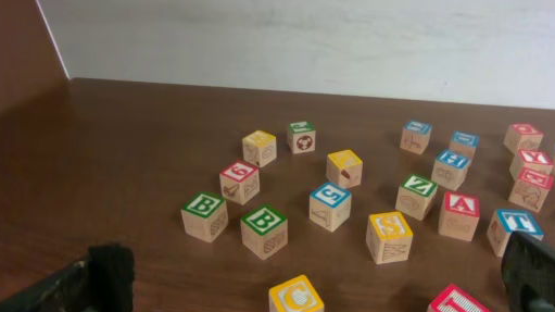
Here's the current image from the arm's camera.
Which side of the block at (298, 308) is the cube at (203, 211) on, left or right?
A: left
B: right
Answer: A
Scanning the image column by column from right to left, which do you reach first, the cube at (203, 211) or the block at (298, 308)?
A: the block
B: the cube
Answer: A
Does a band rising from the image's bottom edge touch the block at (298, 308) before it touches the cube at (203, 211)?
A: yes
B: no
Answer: A
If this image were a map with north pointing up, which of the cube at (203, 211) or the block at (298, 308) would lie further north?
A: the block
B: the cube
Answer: B
